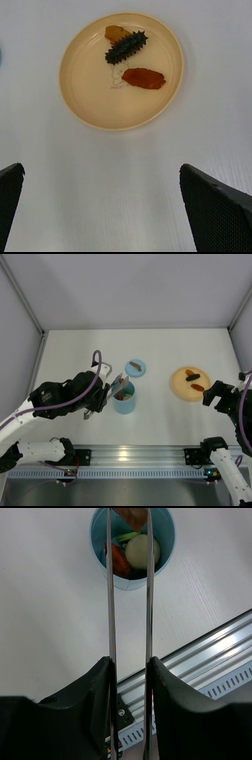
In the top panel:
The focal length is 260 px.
Test: the orange-yellow plate located at (92, 112) width greater than 20 inches? Format: JSON
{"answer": false}
How far from the camera would you say the orange-yellow plate located at (92, 112) is (inches)? Format: JSON
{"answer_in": 16.8}
